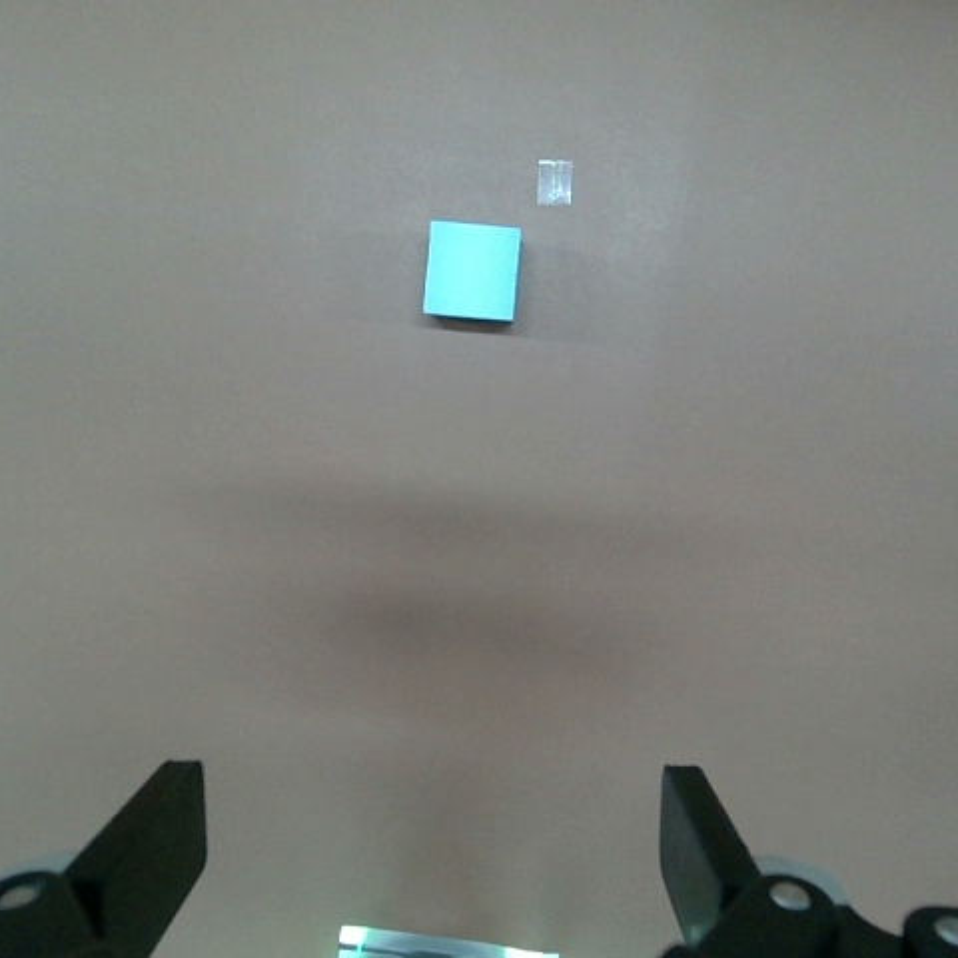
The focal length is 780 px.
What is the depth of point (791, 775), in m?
0.632
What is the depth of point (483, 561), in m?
0.601
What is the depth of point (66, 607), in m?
0.617
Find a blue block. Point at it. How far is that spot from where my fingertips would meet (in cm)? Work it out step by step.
Where the fingertips would meet: at (436, 780), depth ~ 16.4 cm
Blue block: at (472, 264), depth ~ 51.5 cm
Forward = object depth - fingertip depth = 51.5 - 16.4 = 35.1 cm
Right of the fingertips ~ 0.2 cm
Down from the fingertips ~ -21.1 cm
Distance = sqrt(forward**2 + right**2 + down**2) = sqrt(35.1**2 + 0.2**2 + (-21.1)**2) = 41.0 cm
